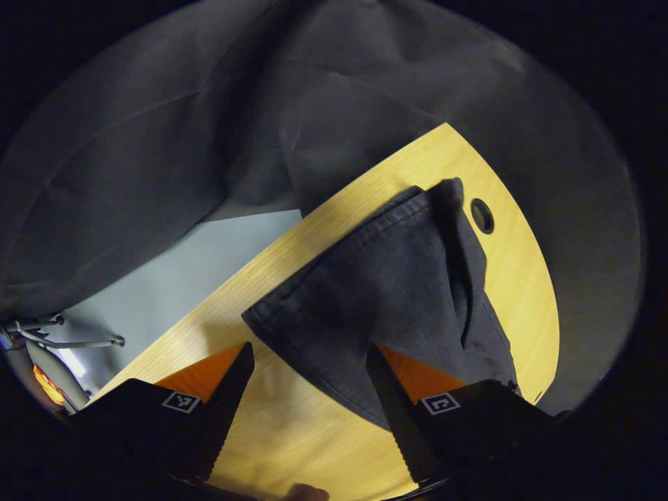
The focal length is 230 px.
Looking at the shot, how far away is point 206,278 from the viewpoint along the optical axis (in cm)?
72.0

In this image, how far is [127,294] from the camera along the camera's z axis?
0.62 metres

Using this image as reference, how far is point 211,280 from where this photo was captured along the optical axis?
722 millimetres

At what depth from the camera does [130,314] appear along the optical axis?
0.61 meters

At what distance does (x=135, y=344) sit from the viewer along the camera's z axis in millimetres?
589

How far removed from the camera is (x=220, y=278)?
2.396 feet

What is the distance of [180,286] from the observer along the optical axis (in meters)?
0.69

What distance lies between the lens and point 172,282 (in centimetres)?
68.9

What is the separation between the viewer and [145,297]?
649mm
